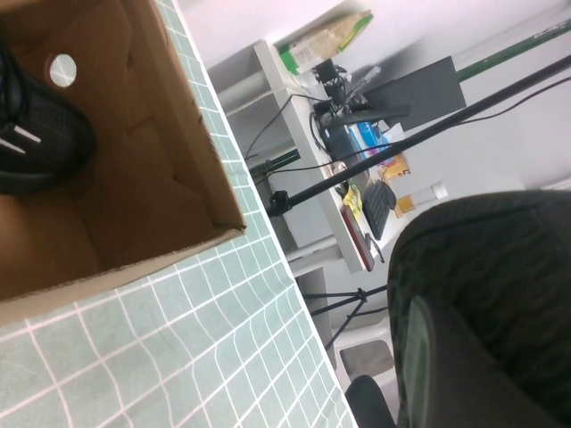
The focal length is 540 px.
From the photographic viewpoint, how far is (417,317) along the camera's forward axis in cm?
9.8

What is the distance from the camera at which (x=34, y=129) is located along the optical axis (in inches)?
12.40

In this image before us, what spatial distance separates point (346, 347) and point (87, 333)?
1.77 m

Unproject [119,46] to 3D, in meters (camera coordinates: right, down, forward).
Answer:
(-0.110, -0.119, 0.368)

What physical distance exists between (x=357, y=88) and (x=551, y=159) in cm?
98.3

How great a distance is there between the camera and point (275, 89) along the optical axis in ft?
3.60

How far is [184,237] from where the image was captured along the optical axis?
1.217 ft

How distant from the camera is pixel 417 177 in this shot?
2.20m

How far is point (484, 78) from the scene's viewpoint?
205.4 centimetres

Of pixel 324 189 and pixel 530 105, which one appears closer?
pixel 324 189

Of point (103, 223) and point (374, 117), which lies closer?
point (103, 223)

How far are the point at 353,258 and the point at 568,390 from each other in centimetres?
100.6

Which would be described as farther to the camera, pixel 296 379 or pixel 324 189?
pixel 324 189

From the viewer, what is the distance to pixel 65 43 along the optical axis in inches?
15.01

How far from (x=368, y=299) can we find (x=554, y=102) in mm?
1003

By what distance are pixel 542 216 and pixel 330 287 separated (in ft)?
6.41

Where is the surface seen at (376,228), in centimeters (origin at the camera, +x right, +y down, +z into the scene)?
(23.0, 1.7, 130.5)

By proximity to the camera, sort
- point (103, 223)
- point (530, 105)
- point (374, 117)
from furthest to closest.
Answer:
point (530, 105) > point (374, 117) > point (103, 223)

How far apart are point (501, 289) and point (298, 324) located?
586 millimetres

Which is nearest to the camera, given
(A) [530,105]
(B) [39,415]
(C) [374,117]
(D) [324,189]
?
(B) [39,415]

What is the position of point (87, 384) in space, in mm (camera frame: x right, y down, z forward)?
(-124, 104, 347)

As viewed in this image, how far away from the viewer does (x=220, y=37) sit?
100.0 centimetres

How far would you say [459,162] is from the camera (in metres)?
2.14
